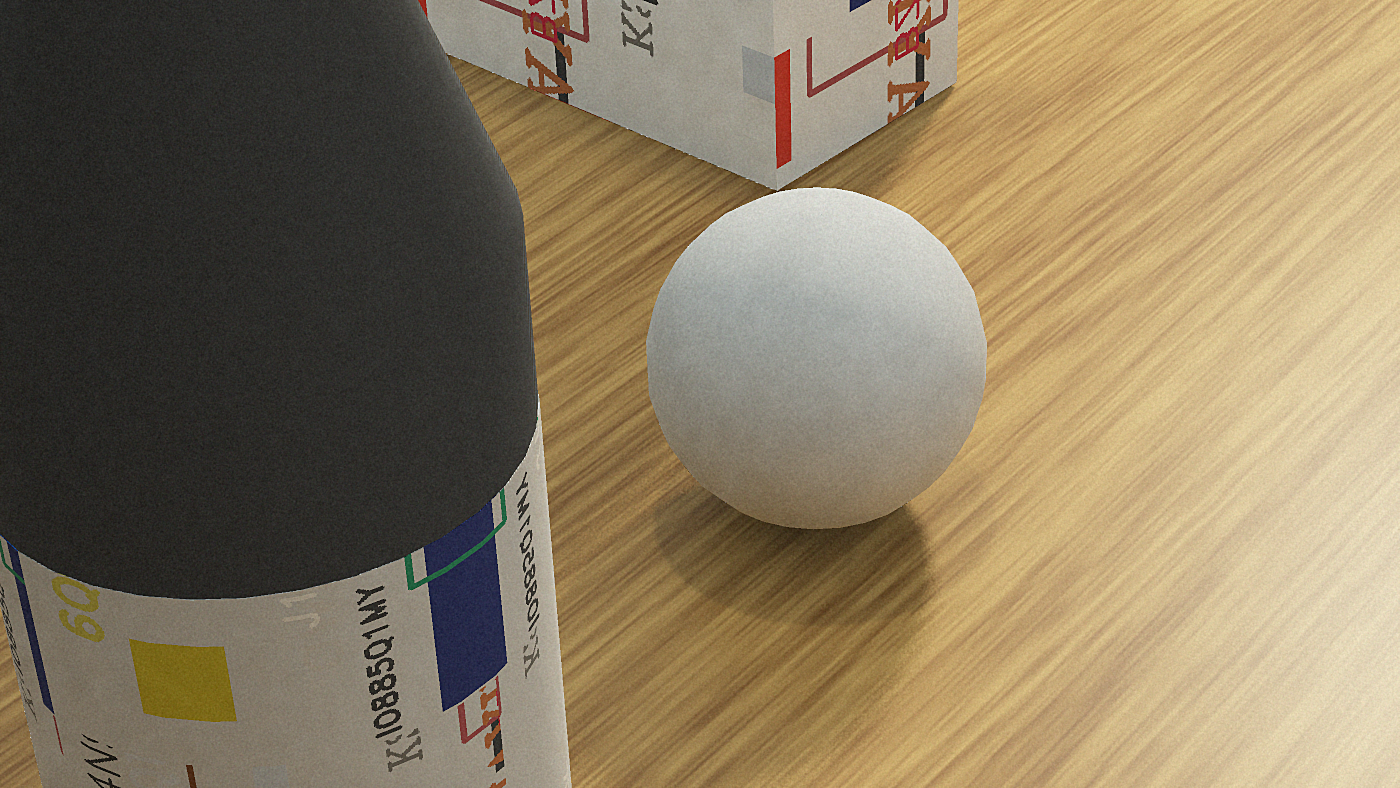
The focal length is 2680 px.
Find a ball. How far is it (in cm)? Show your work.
Position in the image: (816, 358)
Edges: (816, 188), (816, 528)
Span in pixels = 528 - 188 = 340 px
Real span ~ 5.5 cm
Depth = focal length * real span / span in pixels = 2680 * 5.5 / 340 = 43.4 cm
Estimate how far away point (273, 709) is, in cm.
26.9
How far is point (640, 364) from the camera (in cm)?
49.9
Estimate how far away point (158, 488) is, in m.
0.254
